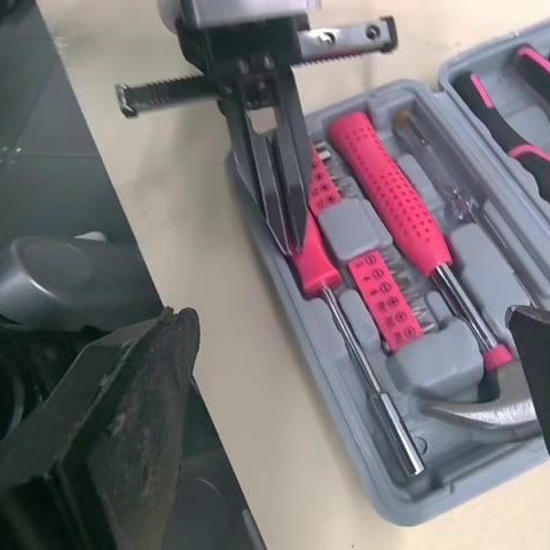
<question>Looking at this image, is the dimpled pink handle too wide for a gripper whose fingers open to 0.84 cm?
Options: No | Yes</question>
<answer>Yes</answer>
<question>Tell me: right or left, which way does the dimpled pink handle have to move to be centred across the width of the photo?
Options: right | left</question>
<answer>left</answer>
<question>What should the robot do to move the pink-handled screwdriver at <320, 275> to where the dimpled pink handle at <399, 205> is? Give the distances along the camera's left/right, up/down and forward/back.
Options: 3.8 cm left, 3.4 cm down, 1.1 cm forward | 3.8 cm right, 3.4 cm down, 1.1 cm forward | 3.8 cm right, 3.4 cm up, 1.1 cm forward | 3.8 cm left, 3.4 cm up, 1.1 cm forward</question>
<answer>3.8 cm right, 3.4 cm up, 1.1 cm forward</answer>
